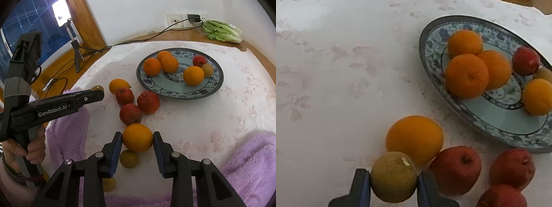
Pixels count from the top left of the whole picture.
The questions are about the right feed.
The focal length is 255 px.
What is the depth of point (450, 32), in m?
0.258
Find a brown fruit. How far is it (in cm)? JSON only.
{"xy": [394, 176], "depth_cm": 11.2}
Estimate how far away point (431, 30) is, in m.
0.238
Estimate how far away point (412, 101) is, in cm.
19.9
